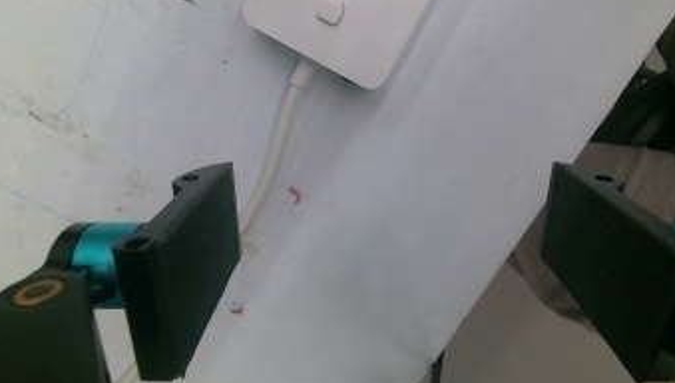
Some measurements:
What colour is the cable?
The cable is white.
distance camera pixel (40, 172)
[centimeters]
29 centimetres
depth from camera for the small square button @ (329, 12)
[centimeters]
22 centimetres
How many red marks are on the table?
There are two red marks on the table.
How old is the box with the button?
Can't tell from the photo.
